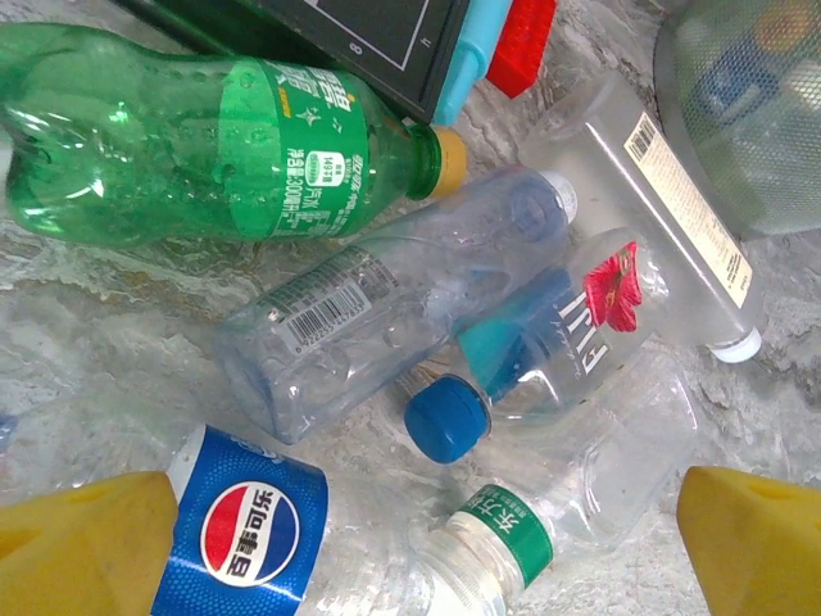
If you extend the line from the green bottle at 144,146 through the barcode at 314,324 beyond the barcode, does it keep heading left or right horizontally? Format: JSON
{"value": "right"}
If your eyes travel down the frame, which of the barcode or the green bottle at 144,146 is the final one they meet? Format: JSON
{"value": "the barcode"}
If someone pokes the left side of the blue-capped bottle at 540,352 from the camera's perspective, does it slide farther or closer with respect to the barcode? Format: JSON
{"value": "farther"}
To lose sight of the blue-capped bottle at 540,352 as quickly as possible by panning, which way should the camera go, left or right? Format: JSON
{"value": "left"}
